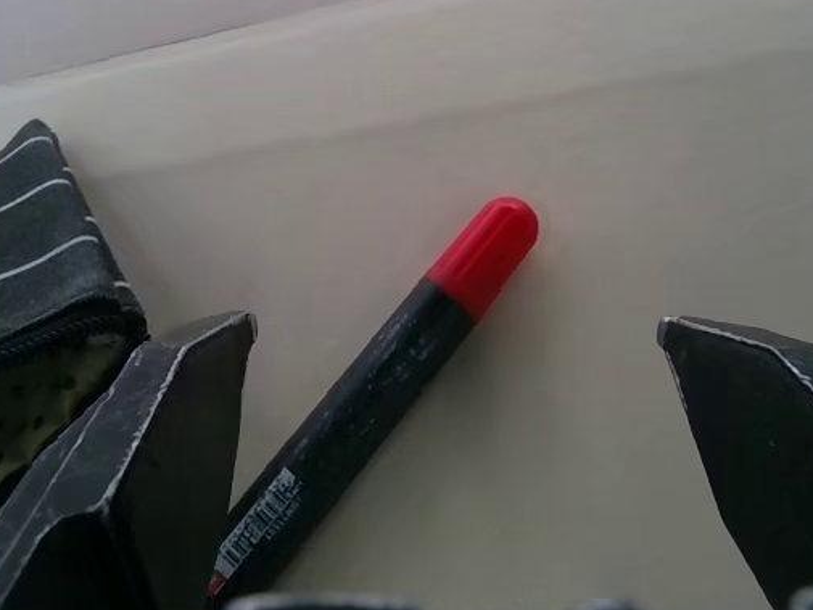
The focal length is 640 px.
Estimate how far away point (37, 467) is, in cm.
6.1
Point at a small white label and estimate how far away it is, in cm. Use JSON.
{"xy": [280, 498], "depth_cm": 14.5}
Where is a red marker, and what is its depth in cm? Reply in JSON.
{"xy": [342, 433], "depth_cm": 14.6}
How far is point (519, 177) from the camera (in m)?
0.165
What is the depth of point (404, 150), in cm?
17.4
